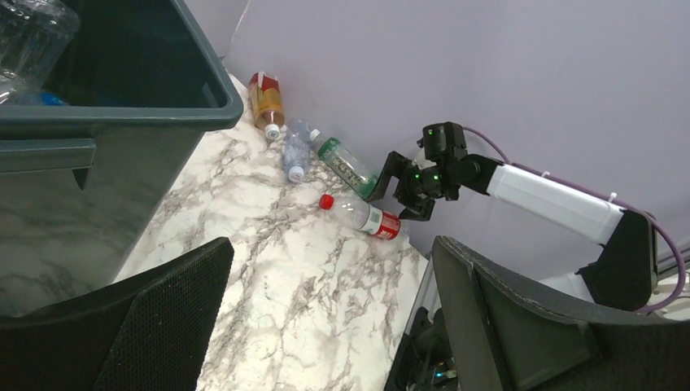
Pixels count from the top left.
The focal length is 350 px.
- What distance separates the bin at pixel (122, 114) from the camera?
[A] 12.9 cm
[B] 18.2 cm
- [B] 18.2 cm
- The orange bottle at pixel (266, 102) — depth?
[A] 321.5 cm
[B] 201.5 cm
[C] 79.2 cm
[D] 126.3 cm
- [C] 79.2 cm
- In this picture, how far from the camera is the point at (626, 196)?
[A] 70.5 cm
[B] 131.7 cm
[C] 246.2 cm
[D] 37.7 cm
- [A] 70.5 cm
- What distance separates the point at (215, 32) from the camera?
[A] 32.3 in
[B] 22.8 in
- [A] 32.3 in
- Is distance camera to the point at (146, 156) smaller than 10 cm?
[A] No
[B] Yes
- [A] No
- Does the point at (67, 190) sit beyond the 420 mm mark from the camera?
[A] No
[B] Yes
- [A] No
